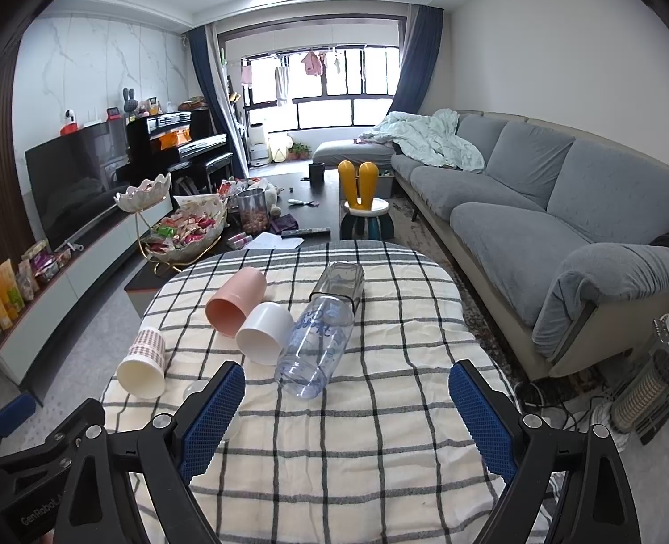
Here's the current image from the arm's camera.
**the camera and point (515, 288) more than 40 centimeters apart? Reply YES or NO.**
YES

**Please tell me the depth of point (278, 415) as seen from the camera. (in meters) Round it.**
I'd estimate 0.28 meters.

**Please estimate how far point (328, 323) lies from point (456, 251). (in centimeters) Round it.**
~102 centimeters

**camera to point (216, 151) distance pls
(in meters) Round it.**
Maybe 2.83 meters.

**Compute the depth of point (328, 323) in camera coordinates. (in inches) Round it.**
12 inches, roughly.

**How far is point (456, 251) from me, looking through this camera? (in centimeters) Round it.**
About 116 centimeters.

